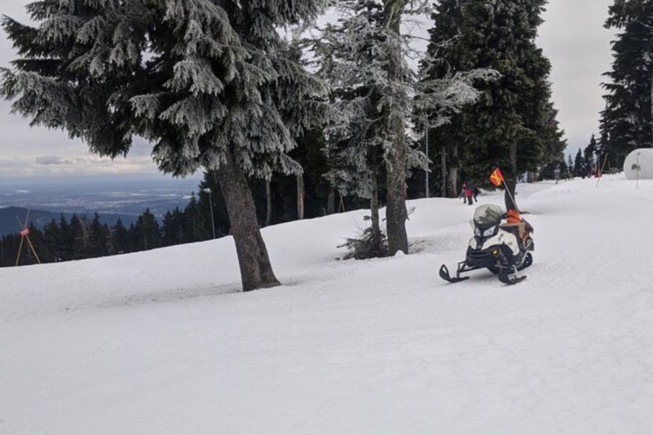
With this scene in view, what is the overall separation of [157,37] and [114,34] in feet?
4.06

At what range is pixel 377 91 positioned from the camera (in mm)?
14461

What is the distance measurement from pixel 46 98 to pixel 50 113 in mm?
387

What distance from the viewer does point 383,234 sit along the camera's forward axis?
16.2m

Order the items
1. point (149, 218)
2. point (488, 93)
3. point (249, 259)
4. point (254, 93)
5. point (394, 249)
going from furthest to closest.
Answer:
point (149, 218) > point (488, 93) > point (394, 249) > point (249, 259) > point (254, 93)

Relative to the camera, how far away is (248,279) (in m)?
10.5

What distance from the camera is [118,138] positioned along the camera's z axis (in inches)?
406

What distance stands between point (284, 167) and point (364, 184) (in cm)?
669

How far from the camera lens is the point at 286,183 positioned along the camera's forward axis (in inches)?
1706

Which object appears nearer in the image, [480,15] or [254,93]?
[254,93]

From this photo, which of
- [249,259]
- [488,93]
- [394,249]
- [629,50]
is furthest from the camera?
[629,50]

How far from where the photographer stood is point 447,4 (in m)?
33.0

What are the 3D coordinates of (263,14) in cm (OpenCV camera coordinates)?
(-140, -453, 994)

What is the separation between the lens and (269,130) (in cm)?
997

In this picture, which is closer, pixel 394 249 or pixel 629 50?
pixel 394 249

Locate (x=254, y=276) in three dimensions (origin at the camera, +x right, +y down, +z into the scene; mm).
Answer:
(-1708, 1403, 10492)

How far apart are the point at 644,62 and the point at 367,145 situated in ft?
91.5

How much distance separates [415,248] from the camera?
49.6 ft

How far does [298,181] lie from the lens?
36.8 metres

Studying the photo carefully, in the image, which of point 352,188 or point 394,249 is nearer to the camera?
point 394,249

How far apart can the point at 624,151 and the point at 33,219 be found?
272 feet

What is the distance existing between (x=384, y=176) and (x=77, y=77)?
10891 millimetres

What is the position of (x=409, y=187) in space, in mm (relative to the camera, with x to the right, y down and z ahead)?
(8843, -3166, 47625)
